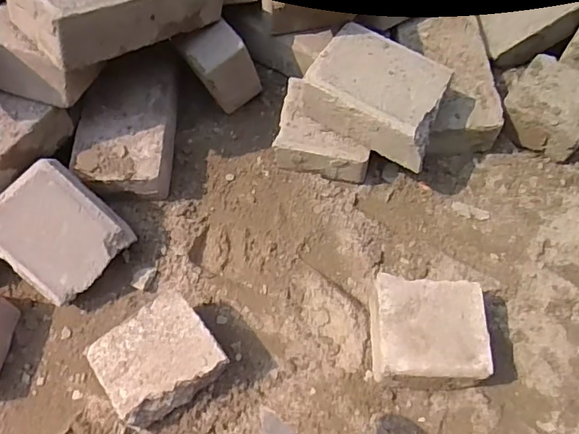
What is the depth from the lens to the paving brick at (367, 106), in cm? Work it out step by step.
Edge pixels: (304, 74), (429, 137)
Actual span across the view ≈ 16.3 cm
Span in pixels = sqrt((429 - 304)^2 + (137 - 74)^2) = 140 px
Focal length ≈ 530 px
Distance = focal length * actual span / span in pixels = 530 * 16.3 / 140 = 61.7 cm
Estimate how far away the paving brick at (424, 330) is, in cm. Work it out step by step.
Edge pixels: (369, 331), (489, 332)
Actual span across the view ≈ 12.4 cm
Span in pixels = sqrt((489 - 369)^2 + (332 - 331)^2) = 120 px
Distance = focal length * actual span / span in pixels = 530 * 12.4 / 120 = 54.8 cm
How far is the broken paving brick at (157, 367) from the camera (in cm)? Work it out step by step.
Edge pixels: (107, 396), (205, 325)
Actual span across the view ≈ 12.2 cm
Span in pixels = sqrt((205 - 107)^2 + (396 - 325)^2) = 121 px
Distance = focal length * actual span / span in pixels = 530 * 12.2 / 121 = 53.4 cm
